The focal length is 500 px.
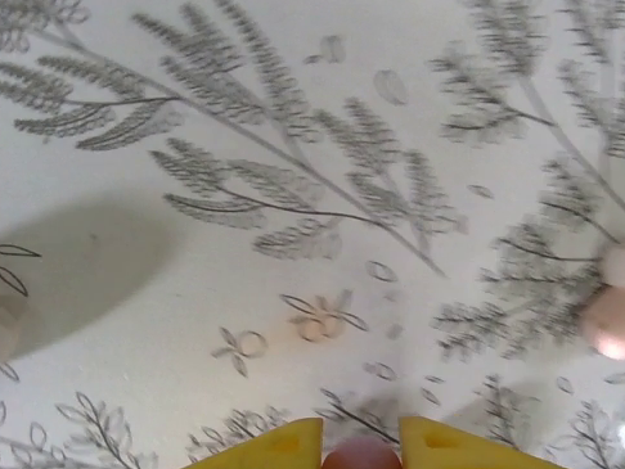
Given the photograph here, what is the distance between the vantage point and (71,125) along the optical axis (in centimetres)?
8.8

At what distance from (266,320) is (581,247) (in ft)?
0.246

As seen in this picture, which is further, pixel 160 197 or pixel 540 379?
pixel 540 379

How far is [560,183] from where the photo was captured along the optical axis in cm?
10.8

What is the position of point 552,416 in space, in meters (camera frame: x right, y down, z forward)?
(0.062, 0.047, 0.124)

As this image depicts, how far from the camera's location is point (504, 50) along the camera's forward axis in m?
0.099

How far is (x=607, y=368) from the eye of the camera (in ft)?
0.405

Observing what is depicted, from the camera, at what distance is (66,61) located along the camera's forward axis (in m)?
0.085

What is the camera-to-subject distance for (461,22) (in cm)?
9.6

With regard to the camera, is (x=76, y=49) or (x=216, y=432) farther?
(x=216, y=432)

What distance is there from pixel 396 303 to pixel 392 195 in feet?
0.077

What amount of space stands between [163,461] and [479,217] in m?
0.084

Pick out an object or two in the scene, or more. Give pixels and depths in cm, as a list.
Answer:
- floral tablecloth (326, 136): 9.6 cm

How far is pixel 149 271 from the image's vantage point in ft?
0.314

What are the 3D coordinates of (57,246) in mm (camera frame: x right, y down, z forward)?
(-45, 2, 92)

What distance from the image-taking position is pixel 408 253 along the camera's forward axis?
105mm

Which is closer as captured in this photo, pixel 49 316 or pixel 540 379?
pixel 49 316
